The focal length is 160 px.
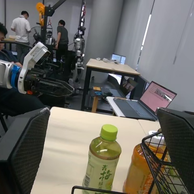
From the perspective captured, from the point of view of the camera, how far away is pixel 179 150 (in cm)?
8.1

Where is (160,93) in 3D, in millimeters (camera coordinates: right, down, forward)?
(459, -27, 1155)

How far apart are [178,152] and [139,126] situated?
0.613m

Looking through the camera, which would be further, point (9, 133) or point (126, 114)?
point (126, 114)

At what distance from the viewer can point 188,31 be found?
3.654 ft

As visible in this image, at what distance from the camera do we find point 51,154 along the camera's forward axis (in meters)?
0.411

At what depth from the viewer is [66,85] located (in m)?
0.359

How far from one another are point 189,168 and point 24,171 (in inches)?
2.89

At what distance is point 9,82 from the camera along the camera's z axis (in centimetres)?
35.8

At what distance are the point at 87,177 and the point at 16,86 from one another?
10.00 inches

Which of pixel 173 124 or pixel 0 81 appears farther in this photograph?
pixel 0 81

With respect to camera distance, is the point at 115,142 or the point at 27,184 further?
the point at 115,142

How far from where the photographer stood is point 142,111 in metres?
1.154

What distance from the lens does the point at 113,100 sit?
1.296 meters

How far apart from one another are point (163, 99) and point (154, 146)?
920 millimetres

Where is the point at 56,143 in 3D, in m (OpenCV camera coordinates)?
(-0.119, 0.135, 0.456)

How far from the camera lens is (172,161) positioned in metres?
0.089
